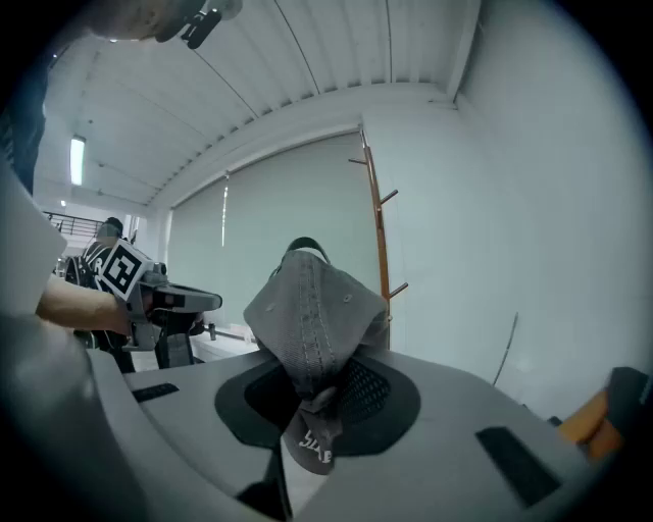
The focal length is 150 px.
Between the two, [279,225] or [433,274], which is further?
[279,225]

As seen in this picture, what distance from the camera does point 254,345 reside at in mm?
1332

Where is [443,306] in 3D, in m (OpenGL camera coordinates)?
(0.718, -0.282, -0.796)

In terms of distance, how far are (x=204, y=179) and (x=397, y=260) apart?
97.86 inches

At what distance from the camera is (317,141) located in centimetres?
127.9

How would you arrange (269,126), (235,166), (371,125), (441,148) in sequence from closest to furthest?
(441,148)
(371,125)
(269,126)
(235,166)

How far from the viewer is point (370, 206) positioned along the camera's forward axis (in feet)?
3.797

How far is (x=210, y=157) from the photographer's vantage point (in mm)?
1431

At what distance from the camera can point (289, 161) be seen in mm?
1354

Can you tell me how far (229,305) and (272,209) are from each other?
3.681 ft

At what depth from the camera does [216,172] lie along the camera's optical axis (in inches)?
61.44

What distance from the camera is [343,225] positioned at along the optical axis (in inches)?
47.54

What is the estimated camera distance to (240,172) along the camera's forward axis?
1.533 meters

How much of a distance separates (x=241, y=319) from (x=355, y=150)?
6.495ft

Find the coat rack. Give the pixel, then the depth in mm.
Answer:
(380, 236), 569 mm

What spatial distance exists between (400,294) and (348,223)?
25.78 inches

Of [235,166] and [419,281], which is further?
[235,166]

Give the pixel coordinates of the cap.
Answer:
(312, 316)

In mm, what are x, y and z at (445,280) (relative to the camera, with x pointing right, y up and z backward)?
(723, -123, -800)
